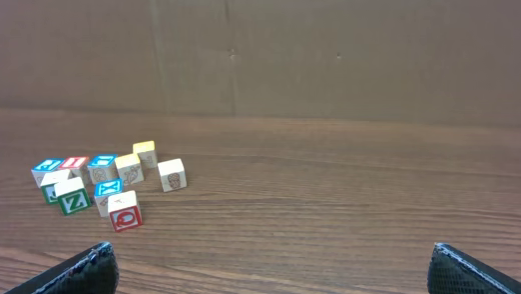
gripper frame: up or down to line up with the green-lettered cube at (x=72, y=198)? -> down
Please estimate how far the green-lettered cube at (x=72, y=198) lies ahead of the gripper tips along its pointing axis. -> 251mm
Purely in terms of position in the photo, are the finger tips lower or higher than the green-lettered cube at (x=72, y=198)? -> lower
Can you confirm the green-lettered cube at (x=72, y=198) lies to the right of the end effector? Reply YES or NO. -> NO
